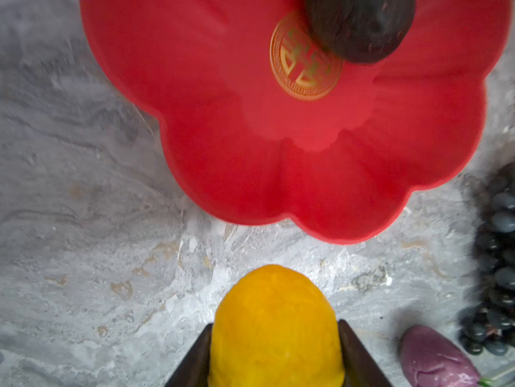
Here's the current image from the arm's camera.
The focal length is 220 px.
Rebuilding this photo as paper cutout layers, should the gold emblem seen at column 306, row 70 be placed in front of the yellow fruit seen at column 275, row 348? no
Would it be incorrect to say the yellow fruit seen at column 275, row 348 sits farther from the lens than the gold emblem seen at column 306, row 70? yes
If this photo were rotated 180 degrees, which would then sit nearer the top edge, the yellow fruit seen at column 275, row 348 or the gold emblem seen at column 306, row 70? the yellow fruit
